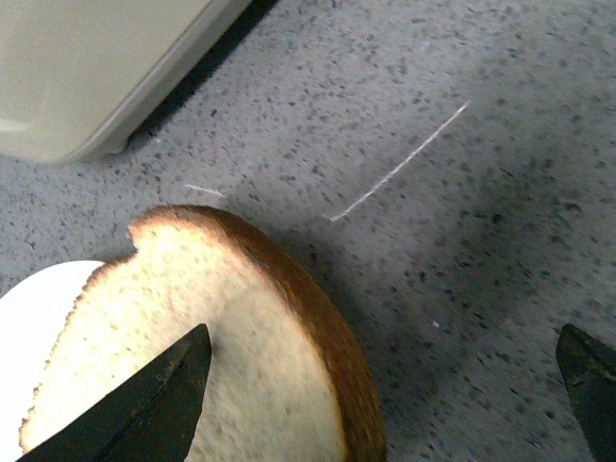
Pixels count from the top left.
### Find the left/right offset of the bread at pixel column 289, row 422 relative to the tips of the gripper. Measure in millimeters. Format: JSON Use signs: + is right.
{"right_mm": -19}

